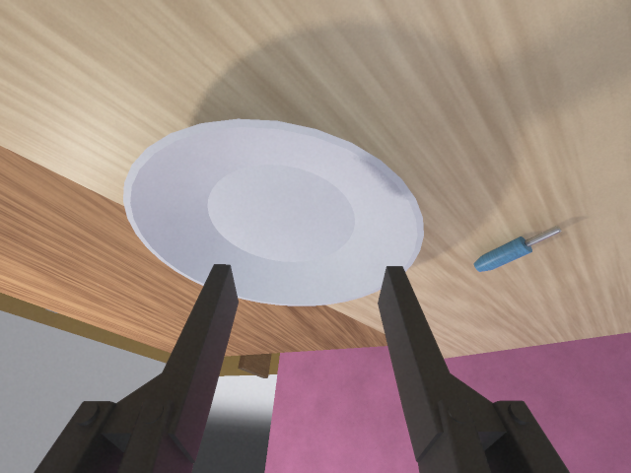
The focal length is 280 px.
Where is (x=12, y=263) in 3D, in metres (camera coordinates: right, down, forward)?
(-0.255, 0.023, 0.235)

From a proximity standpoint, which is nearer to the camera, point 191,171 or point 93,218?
point 191,171

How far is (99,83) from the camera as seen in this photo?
0.110 m

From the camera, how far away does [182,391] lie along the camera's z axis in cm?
7.1

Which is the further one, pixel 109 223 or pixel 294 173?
pixel 109 223

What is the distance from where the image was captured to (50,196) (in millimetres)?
165

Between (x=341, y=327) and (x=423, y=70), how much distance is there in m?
0.265

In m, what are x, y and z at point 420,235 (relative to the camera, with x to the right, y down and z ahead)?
(0.051, -0.001, 0.137)

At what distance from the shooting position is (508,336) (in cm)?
30.1

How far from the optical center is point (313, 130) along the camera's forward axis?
3.75 inches

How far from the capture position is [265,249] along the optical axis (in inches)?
7.42

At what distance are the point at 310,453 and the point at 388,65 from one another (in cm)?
72.1

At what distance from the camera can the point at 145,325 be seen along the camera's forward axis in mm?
345

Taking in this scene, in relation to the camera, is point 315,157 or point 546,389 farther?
point 546,389

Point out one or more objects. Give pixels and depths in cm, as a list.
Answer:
- plate (273, 211): 15.7 cm
- plug (512, 250): 16.6 cm

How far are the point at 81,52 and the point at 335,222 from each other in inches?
5.03

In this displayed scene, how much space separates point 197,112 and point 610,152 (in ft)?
0.581

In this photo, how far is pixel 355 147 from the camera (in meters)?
0.100
